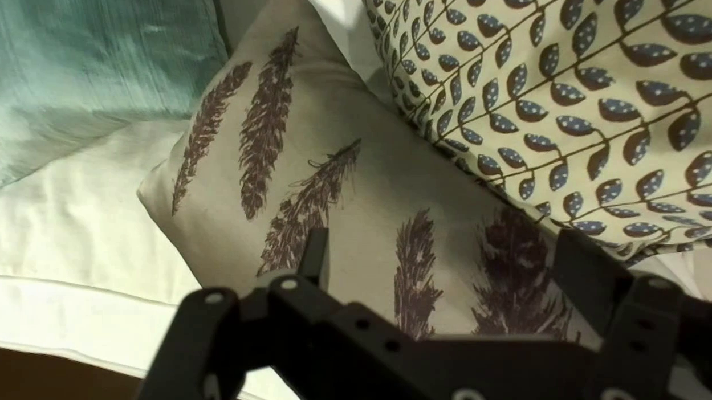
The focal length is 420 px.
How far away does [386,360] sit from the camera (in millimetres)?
80

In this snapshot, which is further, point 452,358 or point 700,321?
point 700,321

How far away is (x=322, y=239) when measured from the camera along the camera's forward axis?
0.479 ft

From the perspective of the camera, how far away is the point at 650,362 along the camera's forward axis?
0.079m

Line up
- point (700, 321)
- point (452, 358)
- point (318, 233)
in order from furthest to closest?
point (318, 233), point (700, 321), point (452, 358)

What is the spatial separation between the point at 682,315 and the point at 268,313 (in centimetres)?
10.9

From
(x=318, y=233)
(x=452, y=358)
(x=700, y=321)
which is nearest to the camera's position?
(x=452, y=358)

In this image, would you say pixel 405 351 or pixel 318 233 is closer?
pixel 405 351

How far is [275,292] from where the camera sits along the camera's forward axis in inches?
4.43

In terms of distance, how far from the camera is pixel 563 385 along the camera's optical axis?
82 mm

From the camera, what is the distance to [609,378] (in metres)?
0.073

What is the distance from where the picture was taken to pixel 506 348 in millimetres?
93

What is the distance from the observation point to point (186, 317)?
0.332 feet

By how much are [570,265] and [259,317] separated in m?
0.108

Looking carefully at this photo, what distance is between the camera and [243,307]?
0.372 feet

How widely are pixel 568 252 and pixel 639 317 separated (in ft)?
0.187

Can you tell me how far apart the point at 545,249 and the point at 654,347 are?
148 mm

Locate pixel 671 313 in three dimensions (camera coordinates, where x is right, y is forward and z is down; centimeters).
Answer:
(7.6, 10.0, 2.7)

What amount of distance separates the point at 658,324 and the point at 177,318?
0.110 metres

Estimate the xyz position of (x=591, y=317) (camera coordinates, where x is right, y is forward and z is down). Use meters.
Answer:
(0.075, 0.133, 0.038)

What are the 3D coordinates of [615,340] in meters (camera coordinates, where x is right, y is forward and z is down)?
(0.054, 0.086, 0.029)
